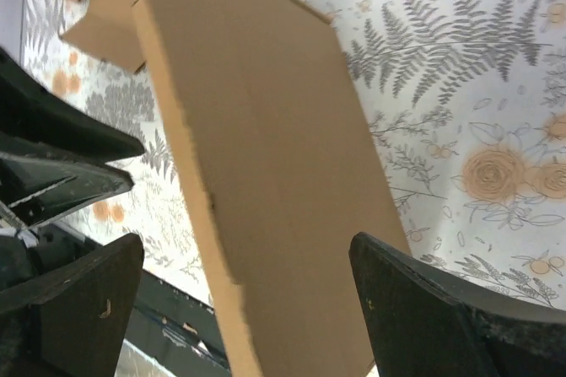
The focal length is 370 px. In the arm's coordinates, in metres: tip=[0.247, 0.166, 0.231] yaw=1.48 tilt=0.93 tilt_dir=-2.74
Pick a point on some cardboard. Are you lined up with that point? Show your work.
Cardboard: at (283, 180)
Going straight down, the gripper lands at: (246, 237)
Offset right in the image ≈ -0.006 m (as if seen from straight overhead; perspective puts the point's pixel right of the landing spot)
Offset up in the image ≈ 0.022 m
Image right, in the arm's axes = (cos(yaw), sin(yaw)) = (cos(1.48), sin(1.48)) = (0.091, 0.996)
Image up, in the arm's axes = (-sin(yaw), cos(yaw)) = (-0.996, 0.091)
Move = offset right · image right + offset up · image up = -0.006 · (0.091, 0.996) + 0.022 · (-0.996, 0.091) = (-0.022, -0.004) m
New position = tip + move = (0.247, 0.166) + (-0.022, -0.004) = (0.225, 0.162) m
Length of the move = √((-0.022)² + (-0.004)²) = 0.022 m
Lined up (within 0.02 m)? 0.022 ≥ 0.02, so no
